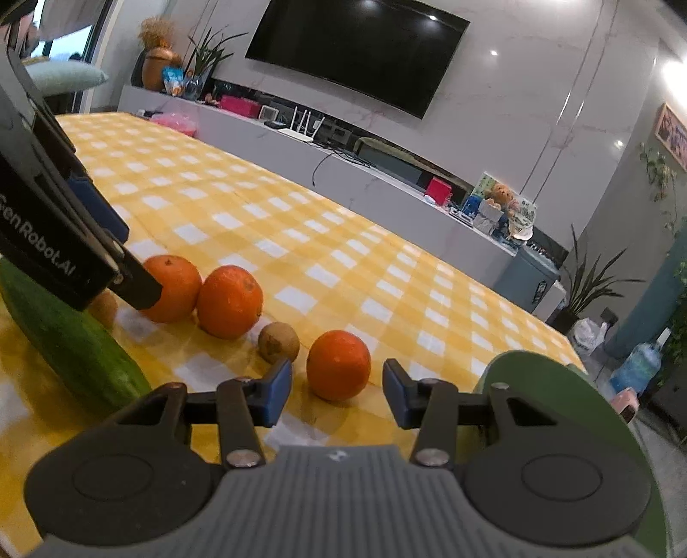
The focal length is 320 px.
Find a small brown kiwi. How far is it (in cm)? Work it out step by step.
Position in the image: (278, 340)
Endpoints: (258, 344), (299, 340)
Apparent span = √((299 − 258)² + (344 − 340)²) = 41 px
True span ≈ 2.6 cm
Depth = focal length × true span ÷ apparent span = 320 × 2.6 ÷ 41 = 20.3 cm
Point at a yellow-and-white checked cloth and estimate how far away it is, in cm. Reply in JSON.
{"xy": [325, 266], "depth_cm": 33.8}
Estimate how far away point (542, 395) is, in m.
0.187
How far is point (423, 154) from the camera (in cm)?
171.8
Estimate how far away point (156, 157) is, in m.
0.411
